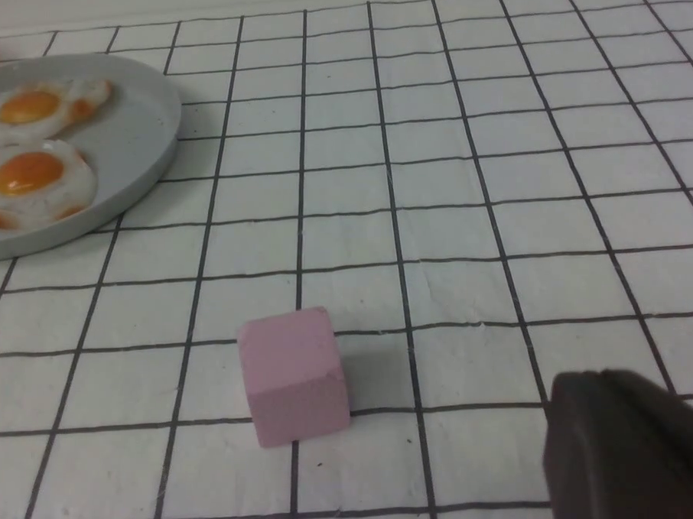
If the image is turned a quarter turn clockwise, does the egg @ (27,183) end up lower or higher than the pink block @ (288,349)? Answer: Higher.
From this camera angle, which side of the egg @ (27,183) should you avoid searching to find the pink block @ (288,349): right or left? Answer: Left.
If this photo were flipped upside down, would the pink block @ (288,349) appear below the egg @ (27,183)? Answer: No.
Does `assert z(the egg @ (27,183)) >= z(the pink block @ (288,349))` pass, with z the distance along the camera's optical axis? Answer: Yes.
